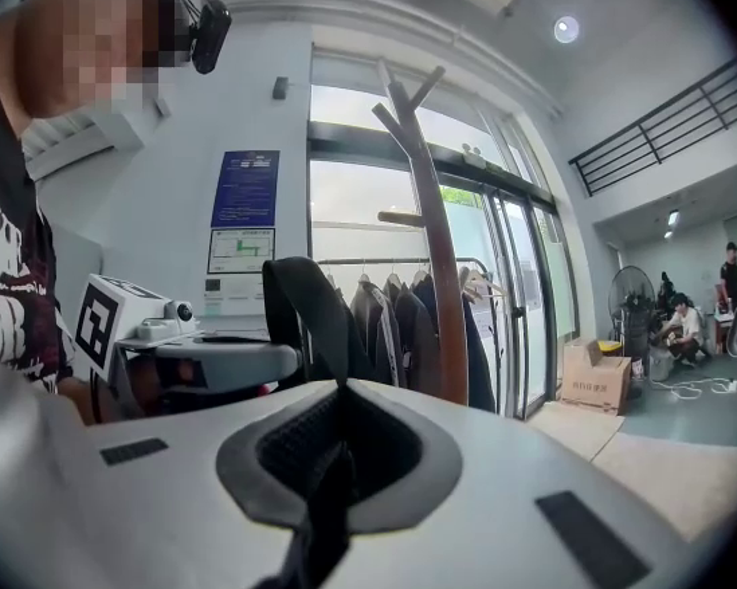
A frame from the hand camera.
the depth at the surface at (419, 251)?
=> Its depth is about 146.7 centimeters.
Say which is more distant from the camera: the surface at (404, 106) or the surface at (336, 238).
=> The surface at (336, 238), I'd say.
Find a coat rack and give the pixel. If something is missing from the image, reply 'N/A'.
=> (434, 238)
